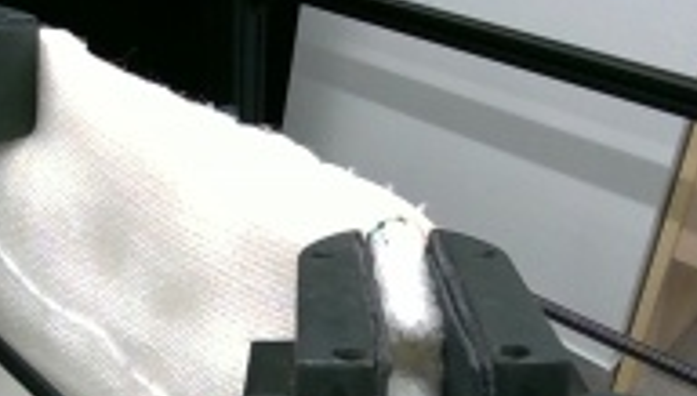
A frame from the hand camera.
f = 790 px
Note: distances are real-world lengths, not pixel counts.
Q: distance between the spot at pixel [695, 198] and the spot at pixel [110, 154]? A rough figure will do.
4 ft
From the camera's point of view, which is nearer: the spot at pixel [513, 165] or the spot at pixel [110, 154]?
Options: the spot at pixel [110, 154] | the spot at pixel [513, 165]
the spot at pixel [110, 154]
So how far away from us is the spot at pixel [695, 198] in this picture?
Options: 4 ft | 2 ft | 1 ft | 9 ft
4 ft
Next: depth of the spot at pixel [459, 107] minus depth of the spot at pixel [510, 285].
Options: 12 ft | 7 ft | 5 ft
5 ft
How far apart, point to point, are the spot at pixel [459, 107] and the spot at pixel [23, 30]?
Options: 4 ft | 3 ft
4 ft
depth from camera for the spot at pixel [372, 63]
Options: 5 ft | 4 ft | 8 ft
5 ft
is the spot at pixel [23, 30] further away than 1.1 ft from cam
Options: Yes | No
No
